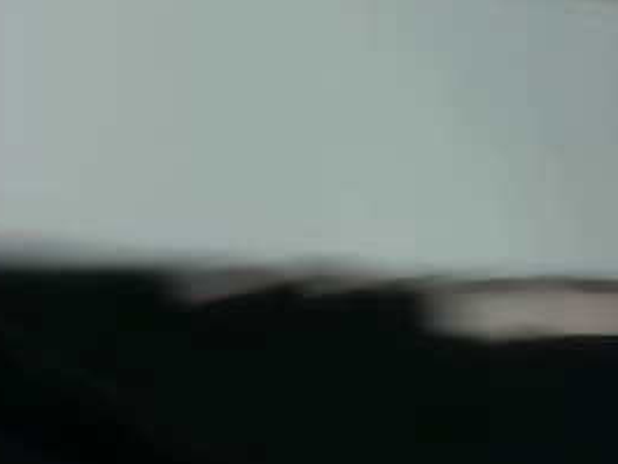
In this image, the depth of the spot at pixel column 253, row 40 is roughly 0.43 m.
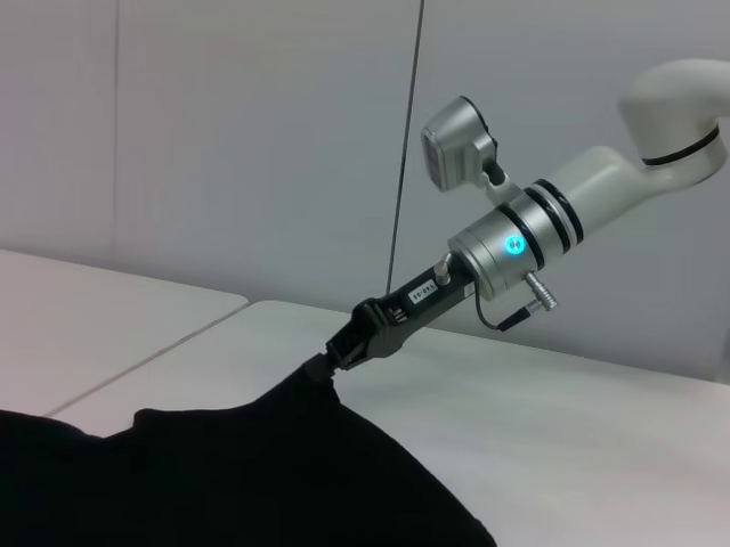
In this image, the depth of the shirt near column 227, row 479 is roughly 0.44 m.
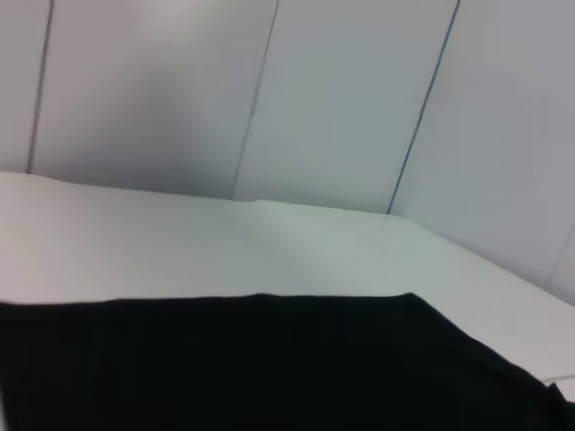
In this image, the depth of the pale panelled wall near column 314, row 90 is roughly 1.03 m.
